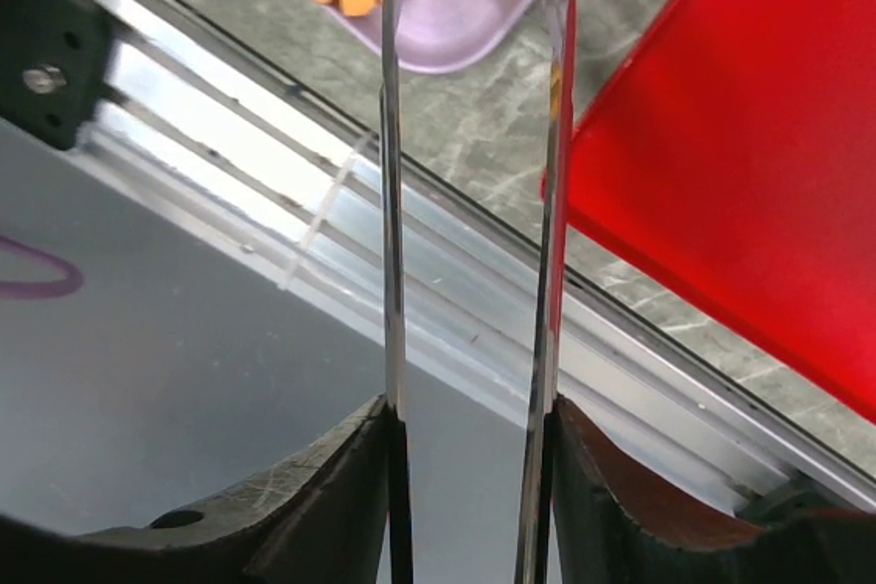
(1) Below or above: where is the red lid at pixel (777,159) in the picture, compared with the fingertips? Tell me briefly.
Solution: The red lid at pixel (777,159) appears above the fingertips in the picture.
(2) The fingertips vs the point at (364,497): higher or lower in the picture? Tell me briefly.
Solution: In the picture, the fingertips appear higher than the point at (364,497).
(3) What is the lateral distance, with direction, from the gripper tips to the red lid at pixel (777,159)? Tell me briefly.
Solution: Maybe 12.1 cm to the right.
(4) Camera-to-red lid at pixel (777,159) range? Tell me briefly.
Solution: It's about 24.9 cm away.
